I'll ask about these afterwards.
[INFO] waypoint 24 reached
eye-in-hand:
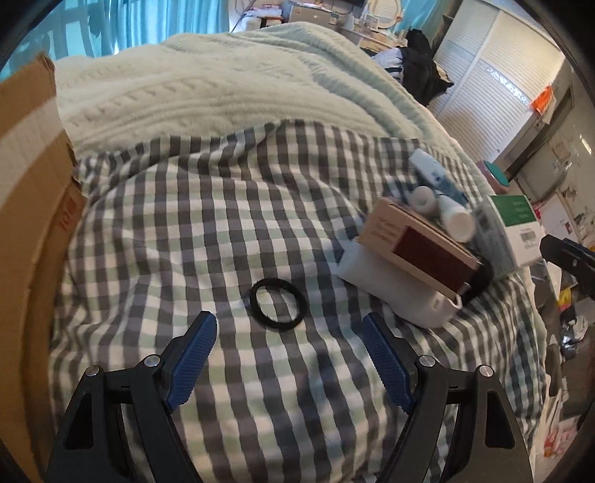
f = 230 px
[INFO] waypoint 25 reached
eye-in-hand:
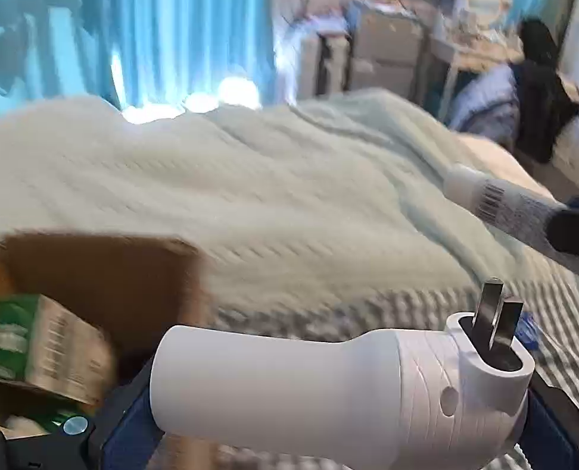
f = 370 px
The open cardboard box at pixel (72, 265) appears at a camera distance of 29.5 centimeters.
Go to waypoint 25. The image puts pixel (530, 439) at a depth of 6.9 centimeters.
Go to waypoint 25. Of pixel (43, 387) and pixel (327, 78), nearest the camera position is pixel (43, 387).
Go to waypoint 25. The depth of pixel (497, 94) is 155.4 centimeters.
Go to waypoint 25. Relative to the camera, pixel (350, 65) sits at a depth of 191.2 centimeters.
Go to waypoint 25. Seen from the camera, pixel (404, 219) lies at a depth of 53.4 centimeters.
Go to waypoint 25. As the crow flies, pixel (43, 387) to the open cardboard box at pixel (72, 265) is 11.4 centimeters.
